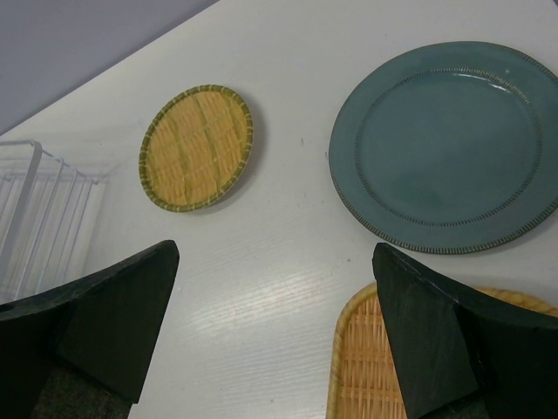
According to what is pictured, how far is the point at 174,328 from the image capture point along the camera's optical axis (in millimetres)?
408

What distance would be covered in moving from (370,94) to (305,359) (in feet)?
0.940

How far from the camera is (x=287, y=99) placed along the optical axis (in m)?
0.433

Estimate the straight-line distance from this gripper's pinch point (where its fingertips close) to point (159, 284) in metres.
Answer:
0.048

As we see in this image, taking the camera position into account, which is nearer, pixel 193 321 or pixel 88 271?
pixel 193 321

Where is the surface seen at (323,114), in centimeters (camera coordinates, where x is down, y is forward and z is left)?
(-11.0, 40.8, -4.4)

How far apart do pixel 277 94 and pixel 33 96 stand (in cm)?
48.3

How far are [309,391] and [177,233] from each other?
24.6 centimetres

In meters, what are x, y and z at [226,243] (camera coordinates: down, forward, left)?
(0.043, 0.411, 0.072)

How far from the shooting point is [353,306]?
0.317 meters

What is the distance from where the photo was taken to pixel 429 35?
1.253 feet

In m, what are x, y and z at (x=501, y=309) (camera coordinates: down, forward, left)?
(0.023, 0.077, -0.049)

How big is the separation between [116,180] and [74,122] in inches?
6.89

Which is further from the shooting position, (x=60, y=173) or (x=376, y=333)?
(x=60, y=173)

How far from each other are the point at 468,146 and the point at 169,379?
40.9 cm

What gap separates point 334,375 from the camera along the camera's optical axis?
306 millimetres

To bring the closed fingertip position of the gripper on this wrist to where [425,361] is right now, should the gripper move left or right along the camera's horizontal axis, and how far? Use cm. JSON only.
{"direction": "right", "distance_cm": 4.4}

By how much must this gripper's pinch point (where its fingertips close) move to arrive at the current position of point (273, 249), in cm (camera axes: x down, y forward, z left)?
(2.8, 23.7, 0.9)

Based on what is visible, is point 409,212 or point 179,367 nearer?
point 409,212

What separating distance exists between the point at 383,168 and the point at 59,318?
1.064 feet

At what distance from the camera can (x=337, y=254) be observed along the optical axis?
357 mm

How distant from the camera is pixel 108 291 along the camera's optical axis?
0.309 feet

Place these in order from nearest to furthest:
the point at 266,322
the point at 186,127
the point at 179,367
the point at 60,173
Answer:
the point at 266,322, the point at 179,367, the point at 186,127, the point at 60,173

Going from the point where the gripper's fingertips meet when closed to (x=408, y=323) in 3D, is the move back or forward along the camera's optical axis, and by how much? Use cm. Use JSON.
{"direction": "back", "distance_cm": 4.3}

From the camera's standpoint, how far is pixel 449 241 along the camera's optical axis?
30.7cm

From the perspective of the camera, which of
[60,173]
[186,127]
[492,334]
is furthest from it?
[60,173]

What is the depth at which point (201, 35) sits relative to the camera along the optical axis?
525mm
